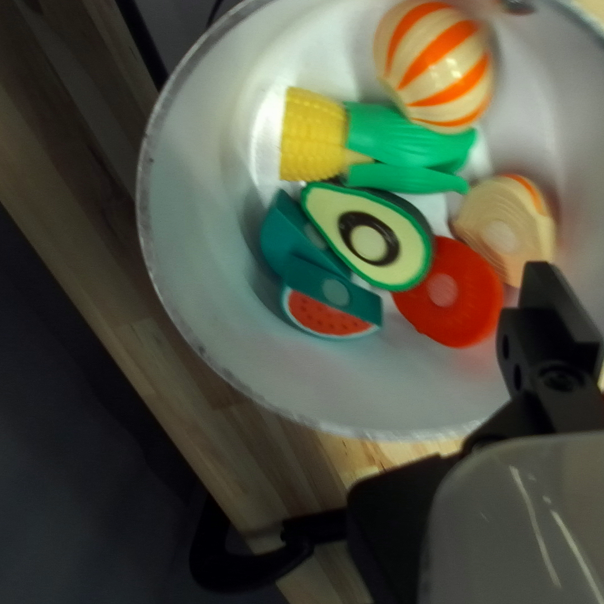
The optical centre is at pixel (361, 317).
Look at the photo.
What is the position of the striped ball in inches, measured from the camera along the axes x right, y down, z forward? -> (1.0, -3.6, 8.5)
Using the camera axes x right, y down, z forward, what are the x, y, z coordinates of the avocado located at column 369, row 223 in inches? -> (0.2, -1.5, 10.4)
